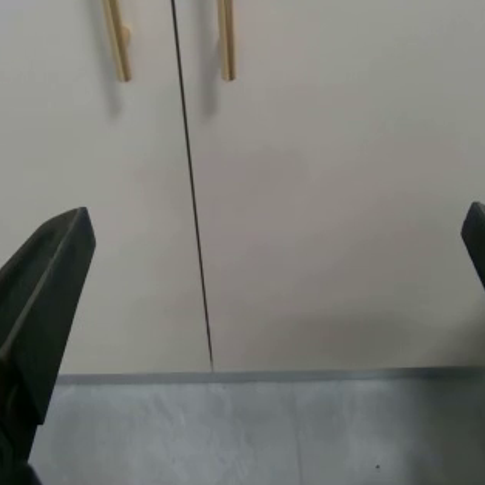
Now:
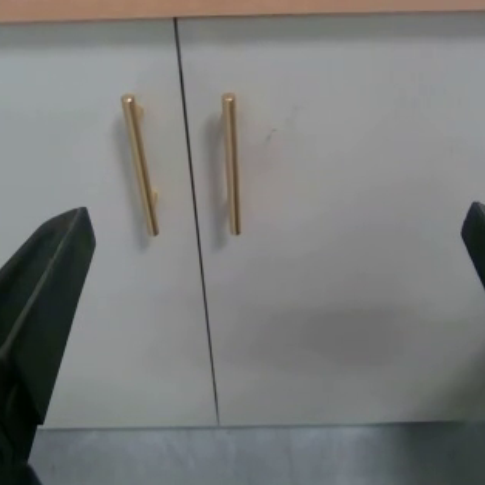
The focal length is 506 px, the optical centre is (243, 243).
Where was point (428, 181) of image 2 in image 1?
[471, 13]
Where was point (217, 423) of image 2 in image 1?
[211, 371]
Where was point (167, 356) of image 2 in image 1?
[150, 273]
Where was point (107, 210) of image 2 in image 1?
[68, 54]
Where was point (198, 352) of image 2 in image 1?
[187, 269]
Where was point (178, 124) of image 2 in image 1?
out of view
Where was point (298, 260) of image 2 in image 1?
[306, 134]
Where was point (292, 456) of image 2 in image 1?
[296, 411]
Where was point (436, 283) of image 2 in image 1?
[472, 172]
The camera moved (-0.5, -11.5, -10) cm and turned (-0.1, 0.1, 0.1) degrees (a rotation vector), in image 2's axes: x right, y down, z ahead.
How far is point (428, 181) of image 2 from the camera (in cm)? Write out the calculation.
Match in image 1: (471, 13)
Lens distortion: small
With the camera's turn undone = (471, 13) rotated by (0.1, -0.1, -0.1) degrees = (470, 12)
Parallax in y = 12 − 181 = -169 px
Pixels from centre = 12 − 243 = -231 px
Depth = (focal length × move down − pixels from centre × move ahead) ÷ parallax = (506 × (-11.5) − (-231) × (-10)) ÷ (-169) = (-5819 − 2310) ÷ (-169) = -8129 ÷ (-169) = 48.1 cm
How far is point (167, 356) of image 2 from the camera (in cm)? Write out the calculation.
Match in image 1: (150, 273)
Lens distortion: small
With the camera's turn undone = (150, 273) rotated by (0.1, -0.1, -0.1) degrees = (149, 272)
Parallax in y = 272 − 356 = -84 px
Pixels from centre = 272 − 243 = 29 px
Depth = (focal length × move down − pixels from centre × move ahead) ÷ parallax = (506 × (-11.5) − 29 × (-10)) ÷ (-84) = (-5819 − (-290)) ÷ (-84) = -5529 ÷ (-84) = 65.8 cm
